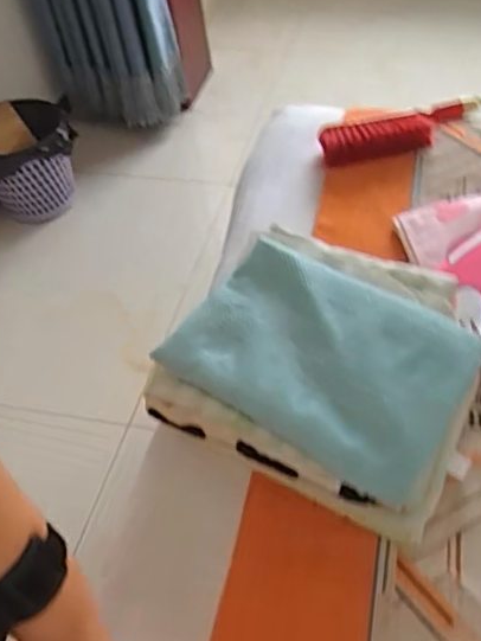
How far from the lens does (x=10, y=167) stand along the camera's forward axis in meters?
1.595

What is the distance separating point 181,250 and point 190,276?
95 mm

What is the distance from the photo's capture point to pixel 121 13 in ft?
5.347

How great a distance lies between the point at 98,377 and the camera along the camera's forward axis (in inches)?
60.82

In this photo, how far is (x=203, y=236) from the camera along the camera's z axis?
68.59 inches

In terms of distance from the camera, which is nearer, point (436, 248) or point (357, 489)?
point (357, 489)

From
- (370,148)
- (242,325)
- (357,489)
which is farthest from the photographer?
(370,148)

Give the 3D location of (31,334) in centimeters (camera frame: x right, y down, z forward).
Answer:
(-47.8, 2.7, 158.2)

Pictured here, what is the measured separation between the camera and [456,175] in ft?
3.035

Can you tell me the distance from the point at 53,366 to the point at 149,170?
0.620 metres

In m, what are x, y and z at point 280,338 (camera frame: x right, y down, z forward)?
(0.039, 0.016, 0.640)

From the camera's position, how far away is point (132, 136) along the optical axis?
1868 mm

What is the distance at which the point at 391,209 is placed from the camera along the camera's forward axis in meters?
0.893

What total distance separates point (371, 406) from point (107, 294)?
1.152m

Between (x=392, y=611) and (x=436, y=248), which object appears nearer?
(x=392, y=611)

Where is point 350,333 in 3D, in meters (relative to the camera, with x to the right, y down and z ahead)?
(0.105, 0.011, 0.623)

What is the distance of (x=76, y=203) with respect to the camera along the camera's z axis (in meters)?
1.771

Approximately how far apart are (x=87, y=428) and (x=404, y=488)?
91.8cm

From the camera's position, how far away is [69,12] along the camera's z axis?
164.3 cm

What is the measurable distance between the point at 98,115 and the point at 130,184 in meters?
0.219

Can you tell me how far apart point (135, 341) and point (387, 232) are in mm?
860

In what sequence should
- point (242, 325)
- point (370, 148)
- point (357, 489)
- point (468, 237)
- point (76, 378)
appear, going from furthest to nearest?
point (76, 378)
point (370, 148)
point (468, 237)
point (242, 325)
point (357, 489)
